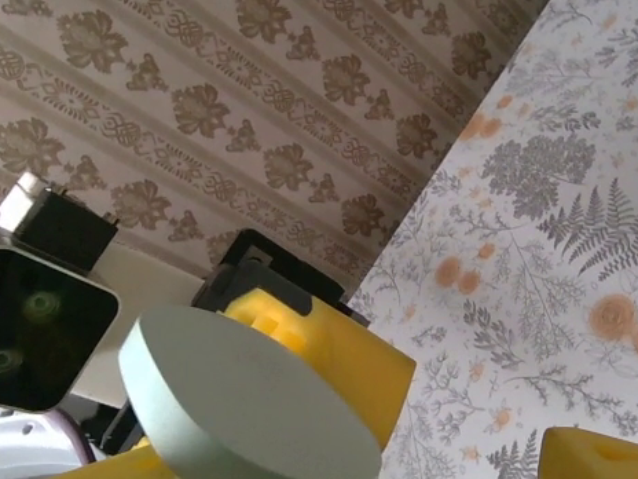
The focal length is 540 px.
[INFO] the lid seen at (252, 424) offset above or below gripper aim (wrist camera): 0.6 inches up
[INFO] the lid seen at (252, 424) side-to-side offset: 0.7 inches left
[INFO] the lid seen at (252, 424) depth (from camera): 3.1 inches
